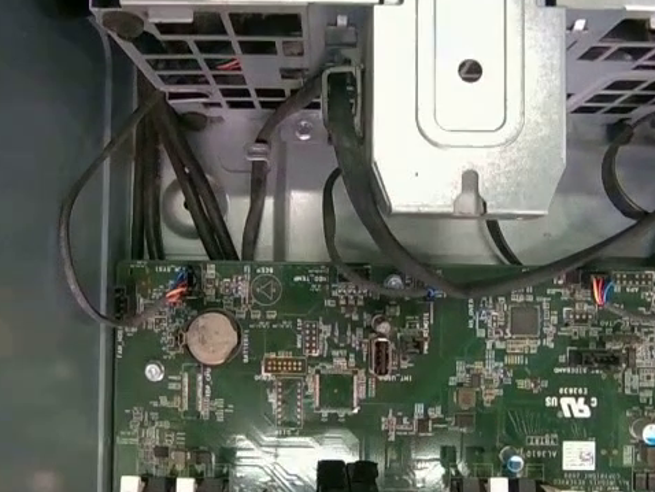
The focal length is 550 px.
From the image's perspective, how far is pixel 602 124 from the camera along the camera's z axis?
0.23m

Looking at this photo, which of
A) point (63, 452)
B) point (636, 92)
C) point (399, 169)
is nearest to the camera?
point (399, 169)

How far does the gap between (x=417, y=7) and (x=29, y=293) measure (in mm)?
131

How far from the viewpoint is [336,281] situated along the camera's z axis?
215 mm

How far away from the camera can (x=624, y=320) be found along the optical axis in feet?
0.71

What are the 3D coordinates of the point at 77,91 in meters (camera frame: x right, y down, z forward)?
(-0.086, -0.053, 0.187)

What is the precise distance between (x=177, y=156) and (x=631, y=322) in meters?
0.19

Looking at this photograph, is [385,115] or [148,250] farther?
[148,250]

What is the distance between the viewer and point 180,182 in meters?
0.23

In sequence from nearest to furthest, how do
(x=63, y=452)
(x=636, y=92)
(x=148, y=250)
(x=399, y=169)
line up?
(x=399, y=169)
(x=63, y=452)
(x=636, y=92)
(x=148, y=250)

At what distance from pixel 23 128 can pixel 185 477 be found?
140 millimetres

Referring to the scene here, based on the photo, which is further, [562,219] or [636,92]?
[562,219]

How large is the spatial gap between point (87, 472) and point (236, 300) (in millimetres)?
83

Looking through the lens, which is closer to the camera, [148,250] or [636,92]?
[636,92]

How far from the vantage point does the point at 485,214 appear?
5.44 inches

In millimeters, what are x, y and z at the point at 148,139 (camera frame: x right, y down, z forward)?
(-76, -45, 232)

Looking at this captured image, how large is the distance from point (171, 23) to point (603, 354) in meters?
0.19

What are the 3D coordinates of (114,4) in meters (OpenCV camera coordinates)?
(-0.056, -0.063, 0.144)

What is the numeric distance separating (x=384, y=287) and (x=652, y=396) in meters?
0.12

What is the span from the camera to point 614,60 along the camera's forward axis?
17.4 cm

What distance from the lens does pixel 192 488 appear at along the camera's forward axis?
0.631 ft

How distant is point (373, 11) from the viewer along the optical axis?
0.14 meters

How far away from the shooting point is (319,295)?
21.5 centimetres
